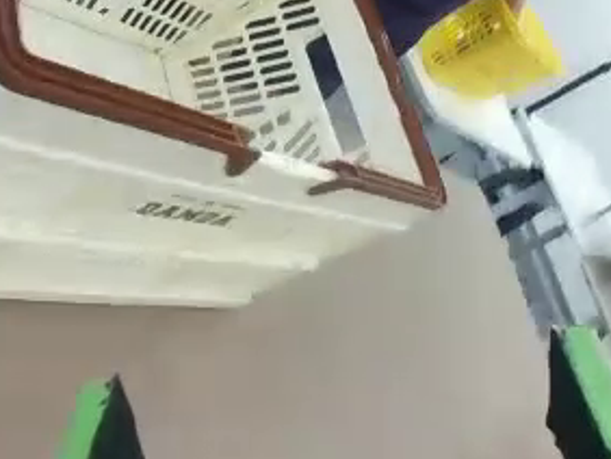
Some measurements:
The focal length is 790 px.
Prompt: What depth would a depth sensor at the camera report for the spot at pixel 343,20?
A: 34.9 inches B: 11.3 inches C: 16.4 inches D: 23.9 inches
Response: D

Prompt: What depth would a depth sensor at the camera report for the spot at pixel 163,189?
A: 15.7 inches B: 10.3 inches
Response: A

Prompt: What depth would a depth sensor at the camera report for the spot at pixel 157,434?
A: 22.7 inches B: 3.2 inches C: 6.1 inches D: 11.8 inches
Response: A

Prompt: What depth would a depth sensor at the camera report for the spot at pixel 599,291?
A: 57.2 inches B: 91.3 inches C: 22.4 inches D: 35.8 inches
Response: B

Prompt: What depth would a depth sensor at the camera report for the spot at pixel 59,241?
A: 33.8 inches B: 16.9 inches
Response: B

